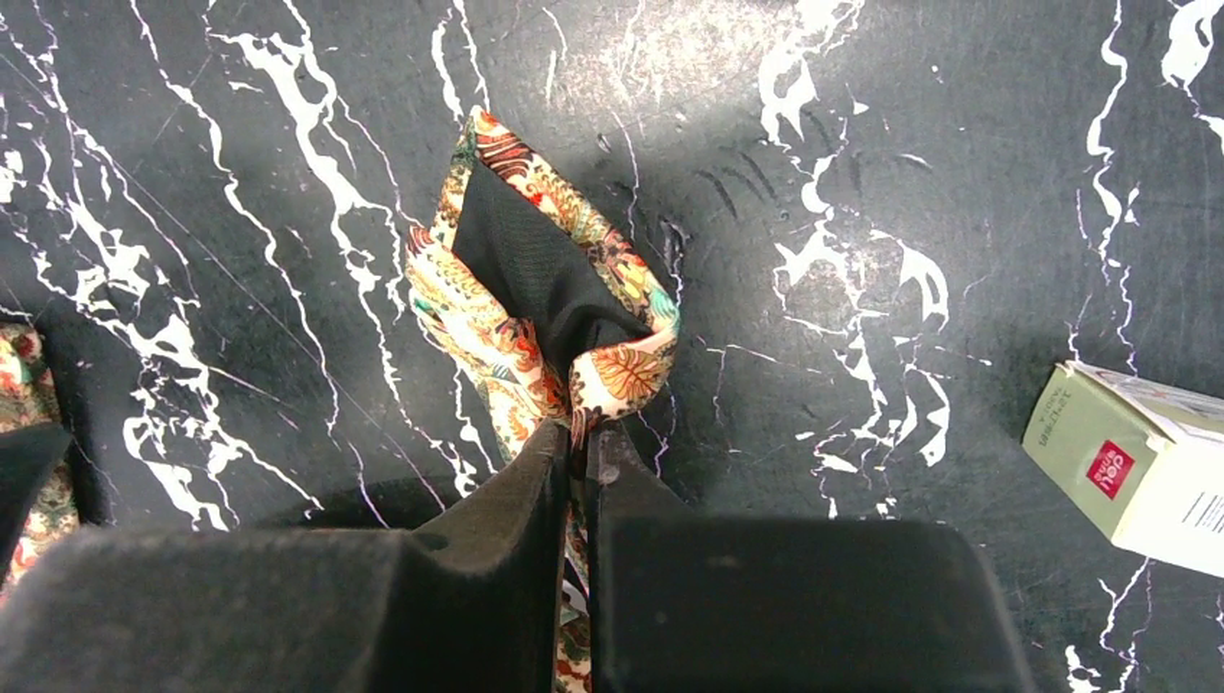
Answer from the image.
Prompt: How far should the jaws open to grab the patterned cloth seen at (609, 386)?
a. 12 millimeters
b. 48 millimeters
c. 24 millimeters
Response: b. 48 millimeters

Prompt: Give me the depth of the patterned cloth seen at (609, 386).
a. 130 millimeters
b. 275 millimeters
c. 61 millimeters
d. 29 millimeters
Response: a. 130 millimeters

